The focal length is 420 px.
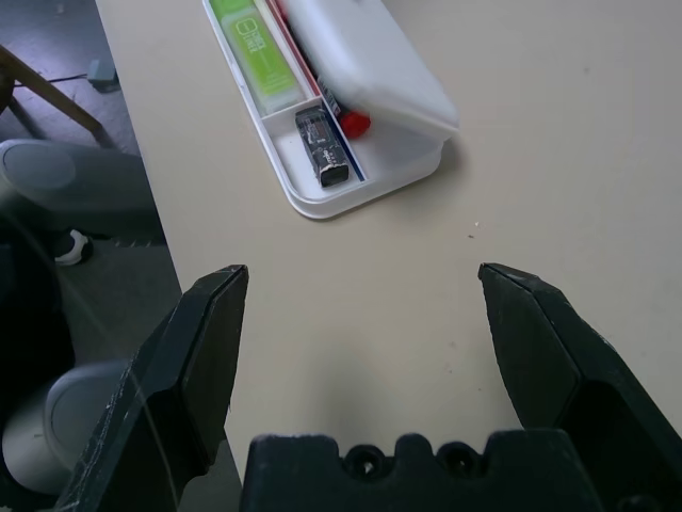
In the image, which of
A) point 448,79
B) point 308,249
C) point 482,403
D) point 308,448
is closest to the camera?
point 308,448

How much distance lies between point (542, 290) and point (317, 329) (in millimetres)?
120

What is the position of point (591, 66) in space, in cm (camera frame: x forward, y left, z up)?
(24.9, -15.4, 11.3)

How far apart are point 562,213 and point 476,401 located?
4.16 inches

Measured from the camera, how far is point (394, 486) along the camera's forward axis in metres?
0.057

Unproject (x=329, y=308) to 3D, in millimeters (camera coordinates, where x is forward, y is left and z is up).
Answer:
(203, 2, -26)

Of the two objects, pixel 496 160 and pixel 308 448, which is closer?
pixel 308 448

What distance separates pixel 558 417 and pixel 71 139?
137.2 centimetres

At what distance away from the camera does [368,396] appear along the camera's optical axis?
18.6 centimetres

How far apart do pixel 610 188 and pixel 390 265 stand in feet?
0.403

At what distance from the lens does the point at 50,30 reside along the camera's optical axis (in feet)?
4.247

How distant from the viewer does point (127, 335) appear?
94.8 cm

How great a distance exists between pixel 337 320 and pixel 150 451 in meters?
0.131

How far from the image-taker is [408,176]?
8.79 inches

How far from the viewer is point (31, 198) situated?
1.223ft

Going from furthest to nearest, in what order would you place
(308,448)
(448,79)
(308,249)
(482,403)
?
(448,79) → (308,249) → (482,403) → (308,448)

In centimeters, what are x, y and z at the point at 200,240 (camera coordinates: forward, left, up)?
(22.0, 7.0, 0.8)

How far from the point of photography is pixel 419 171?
0.733ft

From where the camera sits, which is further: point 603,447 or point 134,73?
point 134,73

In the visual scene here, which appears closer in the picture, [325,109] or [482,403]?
[482,403]

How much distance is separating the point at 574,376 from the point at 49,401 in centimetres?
34.3

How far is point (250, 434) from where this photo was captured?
0.601 ft

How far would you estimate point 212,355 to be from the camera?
0.310 feet
